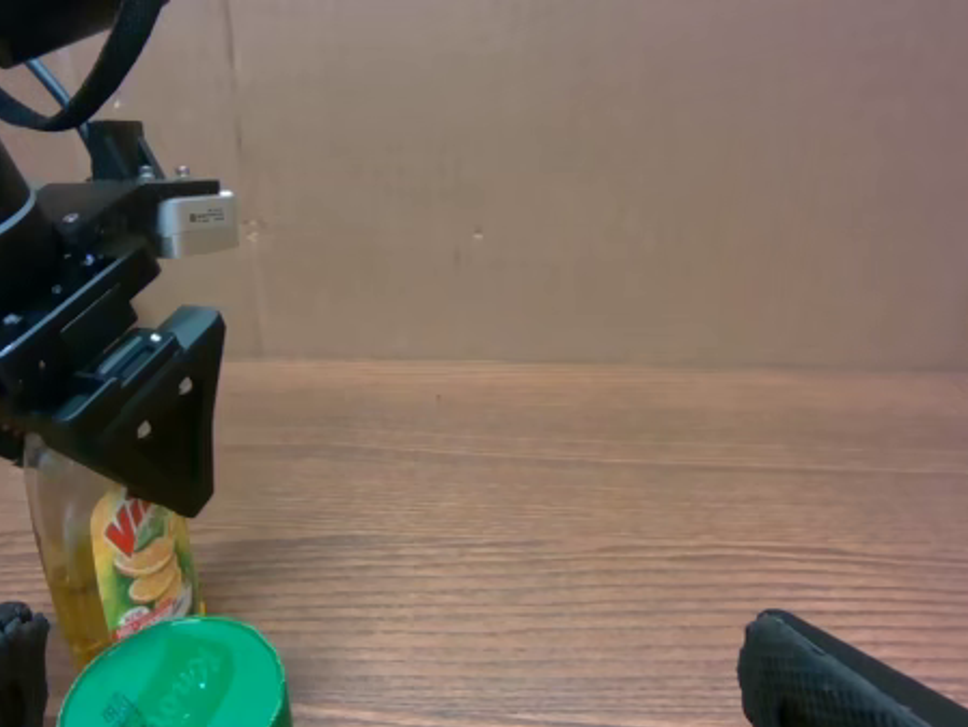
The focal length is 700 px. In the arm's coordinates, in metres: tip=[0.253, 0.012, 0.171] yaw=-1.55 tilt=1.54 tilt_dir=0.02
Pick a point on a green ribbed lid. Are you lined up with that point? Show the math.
Green ribbed lid: at (177, 704)
Going straight down, the gripper lands: below the image
Error right in the image ≈ -0.070 m
Error up in the image ≈ 0.072 m
Image right, in the arm's axes = (cos(yaw), sin(yaw)) = (cos(-1.55), sin(-1.55)) = (0.021, -1.000)
Image up, in the arm's axes = (-sin(yaw), cos(yaw)) = (1.000, 0.021)
Move = error right × image right + error up × image up = -0.070 × (0.021, -1.000) + 0.072 × (1.000, 0.021) = (0.071, 0.072) m
Target = tip + move = (0.253, 0.012) + (0.071, 0.072) = (0.324, 0.084) m
Length of the move = √(0.071² + 0.072²) = 0.101 m
Lined up (within 0.02 m)? 0.101 ≥ 0.02, so no
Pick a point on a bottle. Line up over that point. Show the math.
Bottle: at (108, 538)
Going straight down, the gripper lands: below the image
Error right in the image ≈ -0.117 m
Error up in the image ≈ 0.143 m
Image right, in the arm's axes = (cos(yaw), sin(yaw)) = (cos(-1.55), sin(-1.55)) = (0.021, -1.000)
Image up, in the arm's axes = (-sin(yaw), cos(yaw)) = (1.000, 0.021)
Move = error right × image right + error up × image up = -0.117 × (0.021, -1.000) + 0.143 × (1.000, 0.021) = (0.141, 0.120) m
Target = tip + move = (0.253, 0.012) + (0.141, 0.120) = (0.394, 0.132) m
Length of the move = √(0.141² + 0.120²) = 0.185 m
Lined up before moving (within 0.02 m)? 0.185 ≥ 0.02, so no
